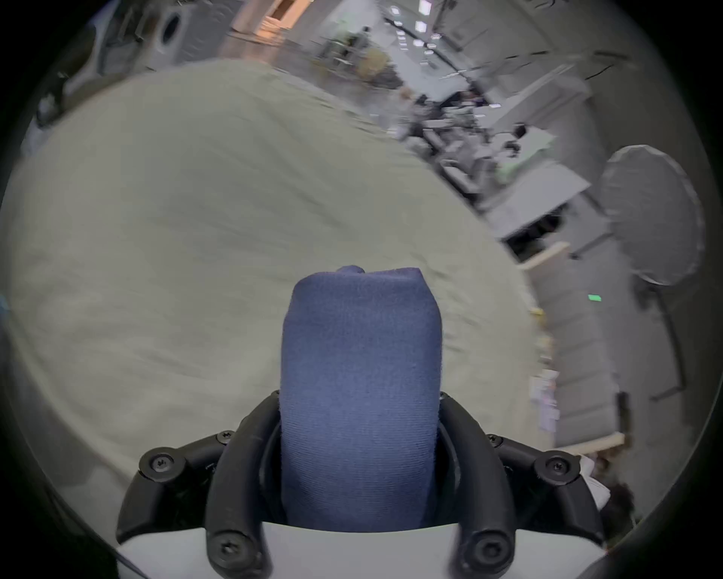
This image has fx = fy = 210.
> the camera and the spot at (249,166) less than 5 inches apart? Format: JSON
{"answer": false}
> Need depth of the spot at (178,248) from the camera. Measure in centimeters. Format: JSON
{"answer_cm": 16.6}
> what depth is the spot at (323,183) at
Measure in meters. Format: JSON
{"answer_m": 0.340}
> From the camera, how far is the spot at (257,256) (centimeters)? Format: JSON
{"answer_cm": 21.8}
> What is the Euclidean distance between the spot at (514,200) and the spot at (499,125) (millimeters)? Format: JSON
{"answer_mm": 2641}
